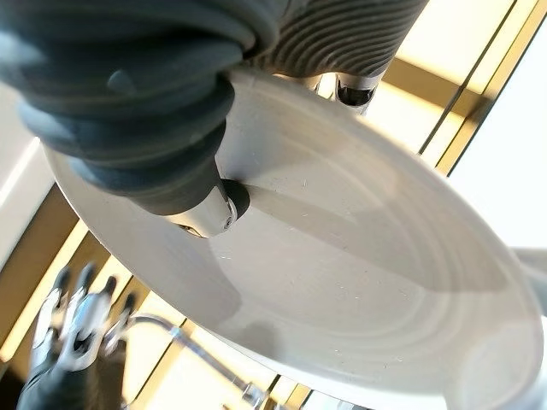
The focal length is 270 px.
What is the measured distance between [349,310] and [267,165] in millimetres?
103

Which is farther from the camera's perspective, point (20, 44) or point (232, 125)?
point (232, 125)

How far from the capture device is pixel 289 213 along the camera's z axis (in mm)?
127

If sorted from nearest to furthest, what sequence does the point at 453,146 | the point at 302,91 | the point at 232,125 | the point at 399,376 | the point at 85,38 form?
the point at 85,38 < the point at 302,91 < the point at 232,125 < the point at 399,376 < the point at 453,146

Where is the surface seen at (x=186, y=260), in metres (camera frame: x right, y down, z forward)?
(-0.052, 0.030, 0.190)

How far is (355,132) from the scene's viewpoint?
0.064 m

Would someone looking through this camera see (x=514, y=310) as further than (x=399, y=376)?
No

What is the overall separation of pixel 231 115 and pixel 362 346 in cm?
15.6

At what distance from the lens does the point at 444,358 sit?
0.413 ft

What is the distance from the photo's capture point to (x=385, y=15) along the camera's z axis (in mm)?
65

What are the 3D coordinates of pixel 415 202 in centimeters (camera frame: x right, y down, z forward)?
(4.3, -0.4, 7.6)

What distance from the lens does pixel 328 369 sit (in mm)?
186

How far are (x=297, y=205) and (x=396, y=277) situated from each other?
5.4 centimetres

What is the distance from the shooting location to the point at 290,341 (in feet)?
0.635

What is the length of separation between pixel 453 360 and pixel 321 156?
4.56 inches

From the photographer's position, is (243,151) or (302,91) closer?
(302,91)

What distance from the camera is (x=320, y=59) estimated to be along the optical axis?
0.079m

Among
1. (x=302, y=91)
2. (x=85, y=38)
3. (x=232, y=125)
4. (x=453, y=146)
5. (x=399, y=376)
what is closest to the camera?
(x=85, y=38)

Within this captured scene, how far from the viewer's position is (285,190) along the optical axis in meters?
0.114

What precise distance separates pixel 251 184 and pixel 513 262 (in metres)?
0.093

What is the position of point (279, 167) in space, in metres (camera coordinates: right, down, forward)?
(0.007, -0.019, 0.104)

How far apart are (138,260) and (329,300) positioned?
0.425 feet

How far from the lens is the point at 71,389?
0.190 metres
